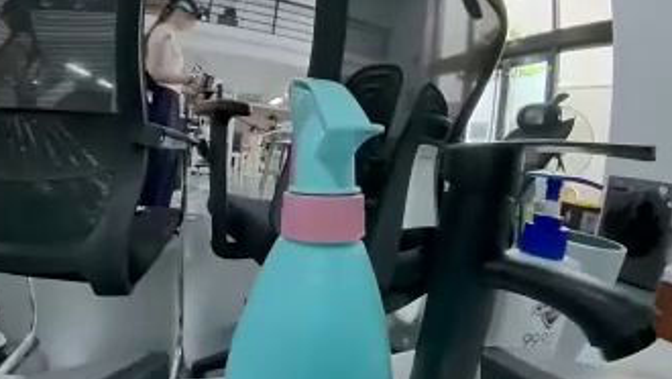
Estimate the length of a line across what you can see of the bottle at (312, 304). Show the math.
True size ≈ 5.0 cm
Edges: (245, 304), (381, 304)
Apparent size = 381 - 245 = 136 px
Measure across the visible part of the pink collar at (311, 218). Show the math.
True size ≈ 2.8 cm
Edges: (282, 218), (363, 218)
Apparent size = 363 - 282 = 81 px
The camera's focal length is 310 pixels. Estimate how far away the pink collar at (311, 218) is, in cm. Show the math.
Depth = focal length * true size / apparent size = 310 * 2.8 / 81 = 10.7 cm
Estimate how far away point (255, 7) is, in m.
4.910
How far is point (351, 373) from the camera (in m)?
0.099
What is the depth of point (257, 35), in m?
4.981
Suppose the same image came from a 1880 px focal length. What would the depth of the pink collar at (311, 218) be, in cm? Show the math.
Depth = focal length * true size / apparent size = 1880 * 2.8 / 81 = 65.0 cm
